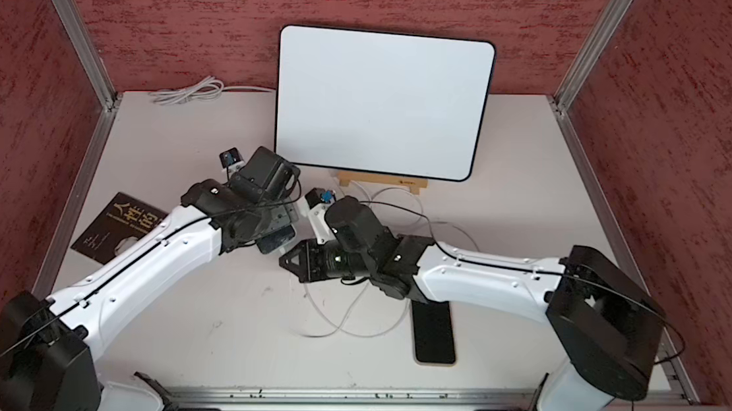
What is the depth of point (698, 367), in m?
0.83
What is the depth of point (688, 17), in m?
0.87
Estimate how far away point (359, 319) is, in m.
0.88
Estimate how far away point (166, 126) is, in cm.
118.2
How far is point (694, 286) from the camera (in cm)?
84.3
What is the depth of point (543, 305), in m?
0.48
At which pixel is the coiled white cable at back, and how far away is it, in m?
(163, 97), 1.193 m
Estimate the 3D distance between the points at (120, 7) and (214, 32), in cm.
21.1
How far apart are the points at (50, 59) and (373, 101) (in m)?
0.69
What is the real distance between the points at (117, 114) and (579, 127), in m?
1.17
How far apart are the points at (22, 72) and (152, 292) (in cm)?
64.7
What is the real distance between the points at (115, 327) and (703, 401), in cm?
97.6
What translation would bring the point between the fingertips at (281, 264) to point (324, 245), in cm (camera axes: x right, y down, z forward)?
7.2, -4.8, -6.9
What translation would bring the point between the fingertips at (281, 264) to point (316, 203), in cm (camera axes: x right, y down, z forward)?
6.0, -11.1, -5.3
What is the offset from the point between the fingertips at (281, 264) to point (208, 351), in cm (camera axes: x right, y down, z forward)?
-13.0, 15.6, 1.3
